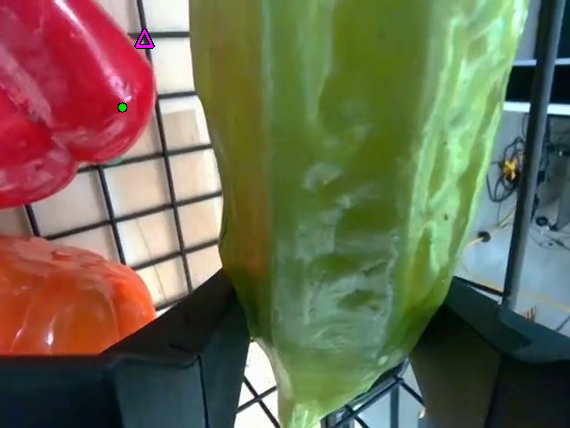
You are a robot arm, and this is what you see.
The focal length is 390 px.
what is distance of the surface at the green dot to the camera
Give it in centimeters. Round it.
11
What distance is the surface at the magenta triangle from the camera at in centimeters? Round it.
16
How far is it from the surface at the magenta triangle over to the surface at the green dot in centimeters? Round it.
7
